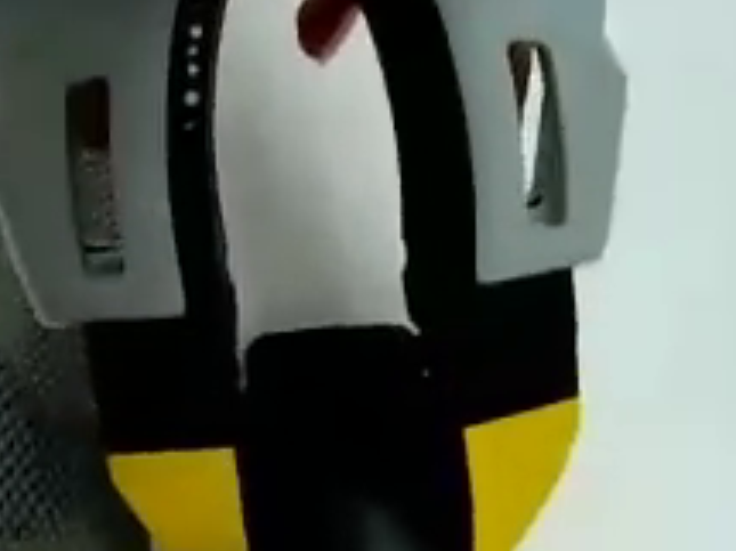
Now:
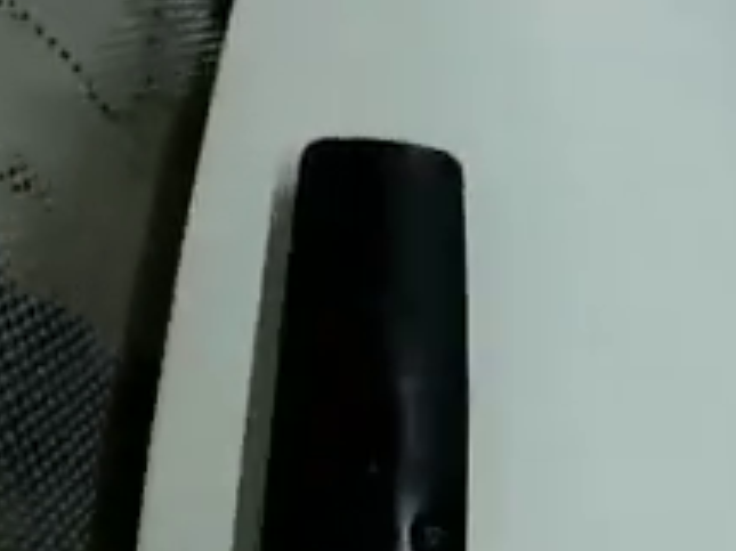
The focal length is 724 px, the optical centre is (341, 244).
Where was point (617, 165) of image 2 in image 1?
hidden
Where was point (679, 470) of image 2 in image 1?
out of view
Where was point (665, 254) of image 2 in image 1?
[621, 372]
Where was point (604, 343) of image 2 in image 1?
[566, 486]
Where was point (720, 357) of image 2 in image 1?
[685, 470]
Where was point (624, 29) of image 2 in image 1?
hidden
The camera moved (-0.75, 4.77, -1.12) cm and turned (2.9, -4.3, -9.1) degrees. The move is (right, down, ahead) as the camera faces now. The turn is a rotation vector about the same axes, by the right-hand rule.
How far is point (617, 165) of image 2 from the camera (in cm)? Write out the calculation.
Match in image 1: hidden, so can't triangulate
Depth by eye ≈ 18.0 cm
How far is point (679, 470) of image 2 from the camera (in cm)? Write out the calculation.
Match in image 1: out of view, so can't triangulate
Depth by eye ≈ 14.2 cm
